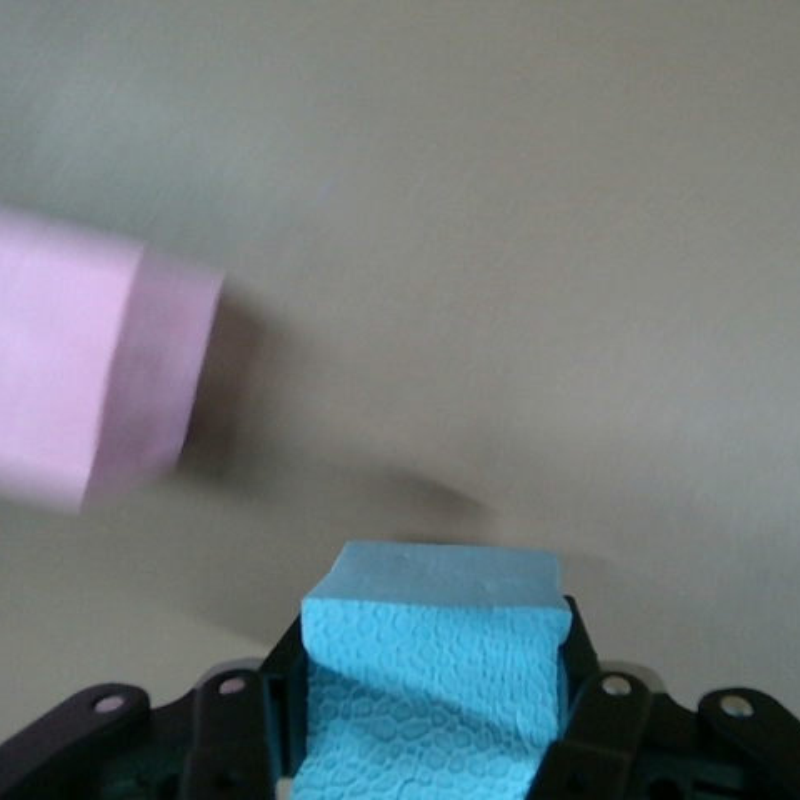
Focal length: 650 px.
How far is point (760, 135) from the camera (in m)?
0.21
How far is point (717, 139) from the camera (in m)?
0.21
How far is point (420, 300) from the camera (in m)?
0.21
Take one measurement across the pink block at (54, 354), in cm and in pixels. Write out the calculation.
Real size ≈ 9.1 cm
Endpoints: (18, 497), (87, 231)
Size in the image = √((87 − 18)² + (497 − 231)²) = 275 px
